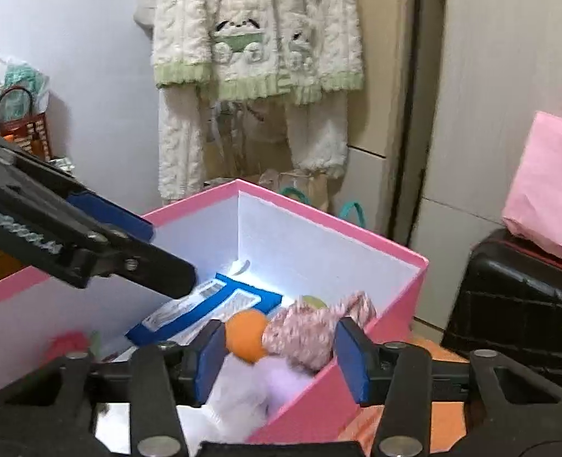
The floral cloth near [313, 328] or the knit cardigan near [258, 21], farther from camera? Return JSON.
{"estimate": "knit cardigan"}
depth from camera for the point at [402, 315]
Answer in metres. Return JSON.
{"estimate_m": 0.286}
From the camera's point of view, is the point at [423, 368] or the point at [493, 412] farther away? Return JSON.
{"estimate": "point at [423, 368]"}
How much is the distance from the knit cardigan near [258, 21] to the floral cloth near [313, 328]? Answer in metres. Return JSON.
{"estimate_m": 0.805}
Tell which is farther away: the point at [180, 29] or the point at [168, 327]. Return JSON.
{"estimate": "point at [180, 29]"}
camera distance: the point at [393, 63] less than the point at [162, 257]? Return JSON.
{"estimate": false}
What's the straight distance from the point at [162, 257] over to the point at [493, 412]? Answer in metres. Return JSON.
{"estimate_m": 0.154}
